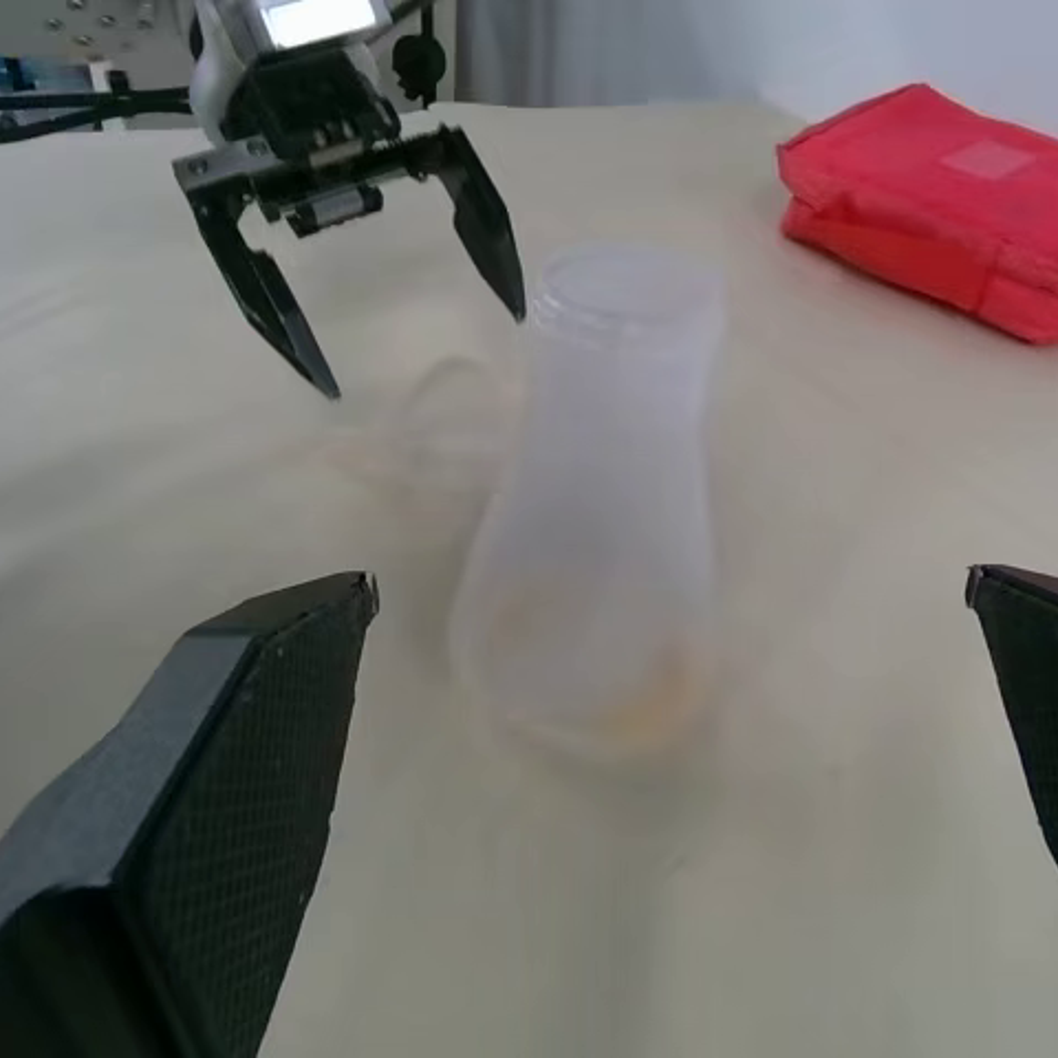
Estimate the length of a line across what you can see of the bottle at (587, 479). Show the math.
True span ~ 15.0 cm
Endpoints: (577, 749), (596, 247)
Apparent span = sqrt((596 - 577)**2 + (749 - 247)**2) = 502 px
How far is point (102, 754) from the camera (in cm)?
6.2
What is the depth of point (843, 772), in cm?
27.4
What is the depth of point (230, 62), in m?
0.28
